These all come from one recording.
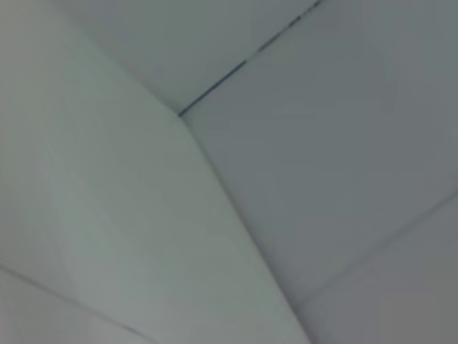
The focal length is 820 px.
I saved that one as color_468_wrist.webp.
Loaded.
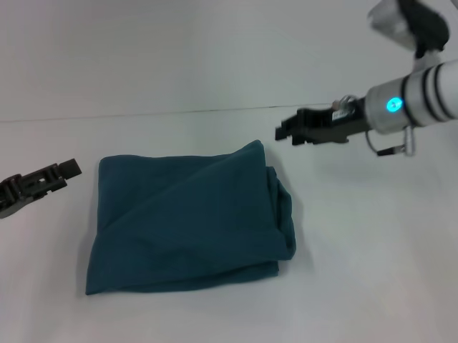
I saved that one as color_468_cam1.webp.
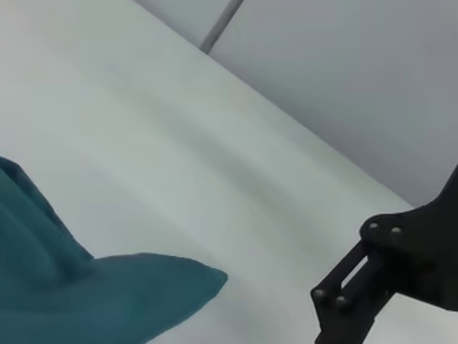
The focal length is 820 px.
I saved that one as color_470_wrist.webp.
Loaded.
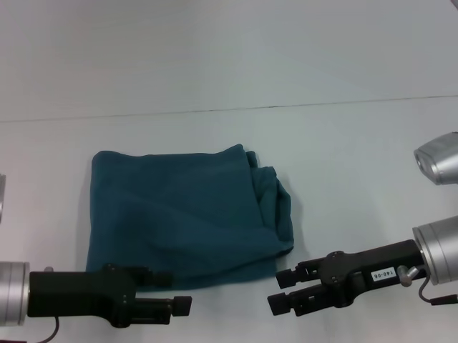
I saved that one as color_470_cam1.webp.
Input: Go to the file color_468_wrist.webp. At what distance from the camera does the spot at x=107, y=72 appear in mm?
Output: 1065 mm
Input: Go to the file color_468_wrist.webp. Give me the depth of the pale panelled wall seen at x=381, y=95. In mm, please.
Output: 1130 mm
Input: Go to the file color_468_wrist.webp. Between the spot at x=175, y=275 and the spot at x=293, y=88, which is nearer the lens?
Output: the spot at x=175, y=275
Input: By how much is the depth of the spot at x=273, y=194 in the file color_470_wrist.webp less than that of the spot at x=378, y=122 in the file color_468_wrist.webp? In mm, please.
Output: 496 mm
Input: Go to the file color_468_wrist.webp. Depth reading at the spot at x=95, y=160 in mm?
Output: 788 mm
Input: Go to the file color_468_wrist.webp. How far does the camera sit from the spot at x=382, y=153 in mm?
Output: 1101 mm
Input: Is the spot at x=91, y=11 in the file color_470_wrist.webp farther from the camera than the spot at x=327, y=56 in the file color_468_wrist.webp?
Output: no
